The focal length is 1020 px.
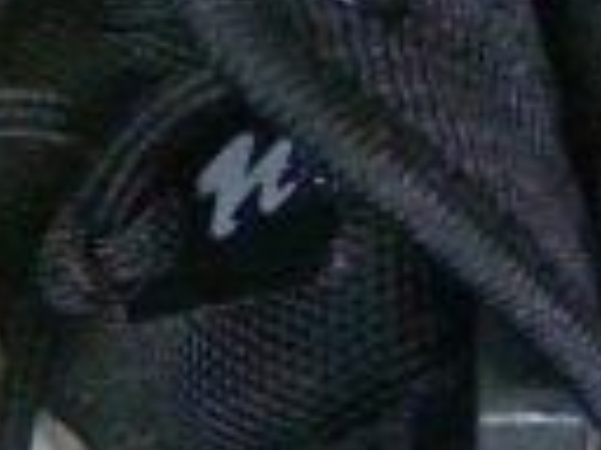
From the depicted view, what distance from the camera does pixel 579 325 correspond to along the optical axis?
0.080 meters

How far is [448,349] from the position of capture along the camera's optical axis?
9.0 cm

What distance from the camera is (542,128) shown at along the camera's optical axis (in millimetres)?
92

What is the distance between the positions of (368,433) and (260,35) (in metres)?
0.036

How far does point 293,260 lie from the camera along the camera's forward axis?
0.096 m

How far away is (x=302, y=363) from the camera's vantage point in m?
0.094

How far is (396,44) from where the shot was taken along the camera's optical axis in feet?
0.294

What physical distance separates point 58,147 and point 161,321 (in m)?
0.020

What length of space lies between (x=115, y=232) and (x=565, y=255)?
0.045m

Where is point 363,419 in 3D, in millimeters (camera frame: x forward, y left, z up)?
(92, -6, -18)

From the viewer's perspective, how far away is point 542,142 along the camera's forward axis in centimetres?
9.1

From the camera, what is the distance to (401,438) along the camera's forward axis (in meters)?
0.091

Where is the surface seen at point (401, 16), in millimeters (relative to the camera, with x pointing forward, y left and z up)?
(91, -9, 18)

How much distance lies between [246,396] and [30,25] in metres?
0.042

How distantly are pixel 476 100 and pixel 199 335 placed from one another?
34 millimetres

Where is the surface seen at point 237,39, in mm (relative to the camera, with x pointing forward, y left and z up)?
(83, 4, 14)

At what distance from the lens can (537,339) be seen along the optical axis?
8.1cm
